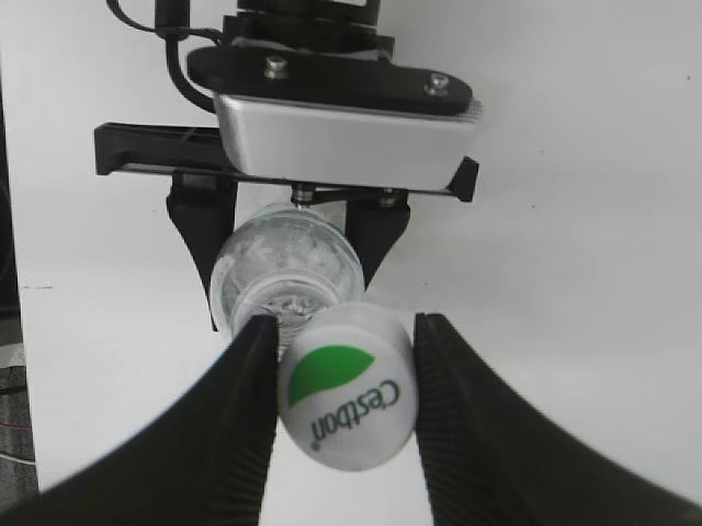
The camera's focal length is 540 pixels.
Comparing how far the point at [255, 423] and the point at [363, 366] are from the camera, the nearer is the point at [255, 423].
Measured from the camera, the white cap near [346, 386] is 4.5 inches away.
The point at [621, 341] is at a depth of 13.2 inches.
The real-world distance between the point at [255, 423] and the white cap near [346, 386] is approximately 1.1 inches.
